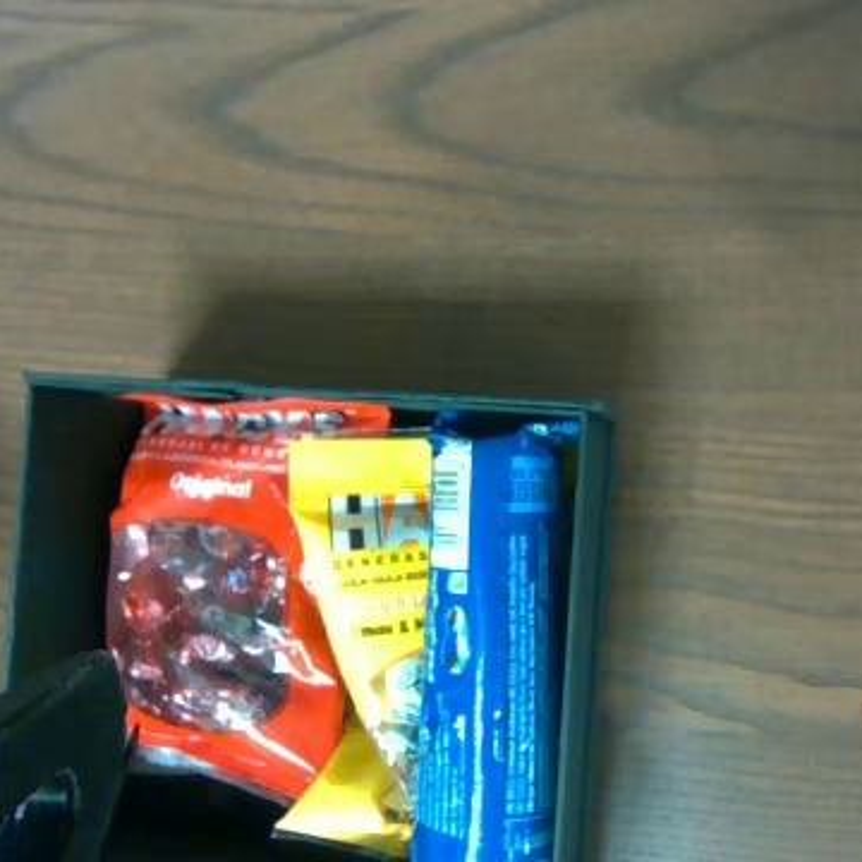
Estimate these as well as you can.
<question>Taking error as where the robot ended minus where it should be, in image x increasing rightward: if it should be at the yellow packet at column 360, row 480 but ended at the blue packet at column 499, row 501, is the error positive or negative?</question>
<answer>positive</answer>
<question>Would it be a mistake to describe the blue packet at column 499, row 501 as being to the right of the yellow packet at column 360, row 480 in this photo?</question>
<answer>no</answer>
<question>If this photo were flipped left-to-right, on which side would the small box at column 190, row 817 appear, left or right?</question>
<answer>right</answer>
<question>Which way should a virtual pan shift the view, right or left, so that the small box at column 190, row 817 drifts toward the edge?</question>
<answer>right</answer>
